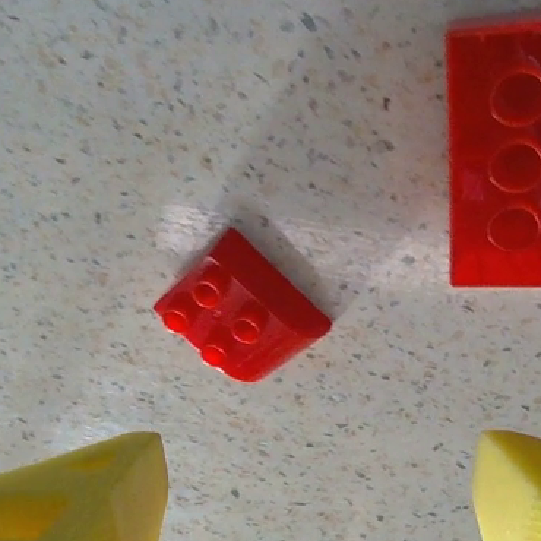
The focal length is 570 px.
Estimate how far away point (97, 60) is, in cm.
16.7
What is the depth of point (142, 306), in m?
0.21
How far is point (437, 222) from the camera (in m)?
0.17
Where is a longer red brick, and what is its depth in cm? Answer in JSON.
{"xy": [524, 152], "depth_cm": 13.2}
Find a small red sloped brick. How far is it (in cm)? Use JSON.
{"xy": [239, 307], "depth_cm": 17.3}
